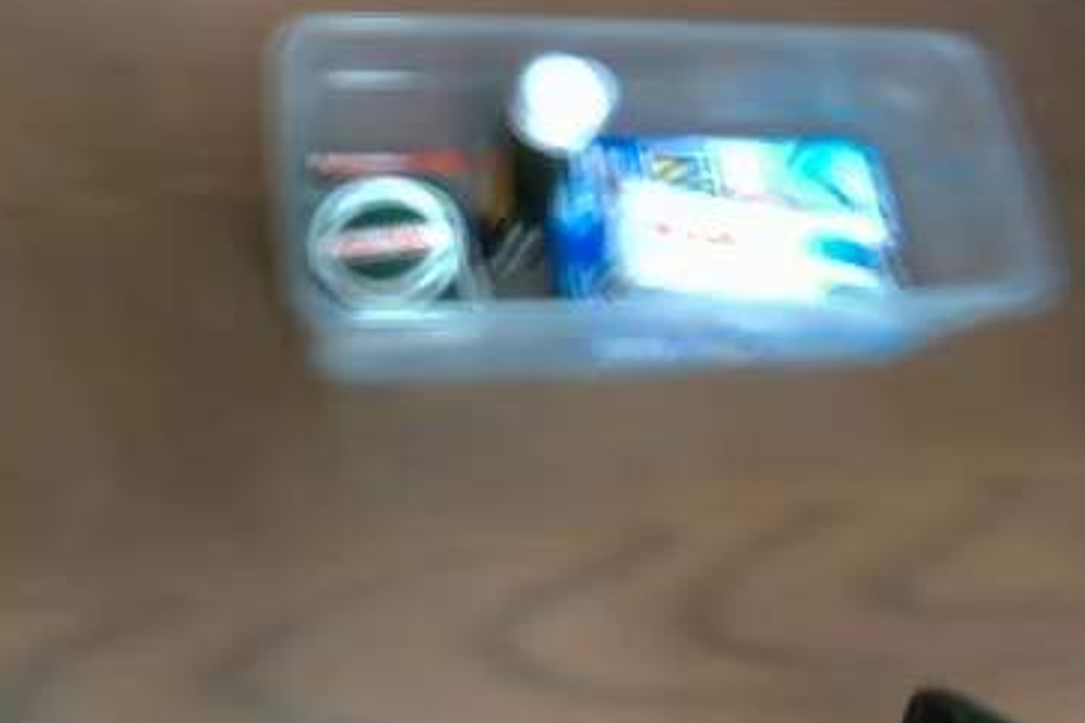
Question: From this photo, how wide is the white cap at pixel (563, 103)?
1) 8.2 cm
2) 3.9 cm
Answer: 2

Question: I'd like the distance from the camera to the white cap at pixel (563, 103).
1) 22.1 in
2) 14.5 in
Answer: 2

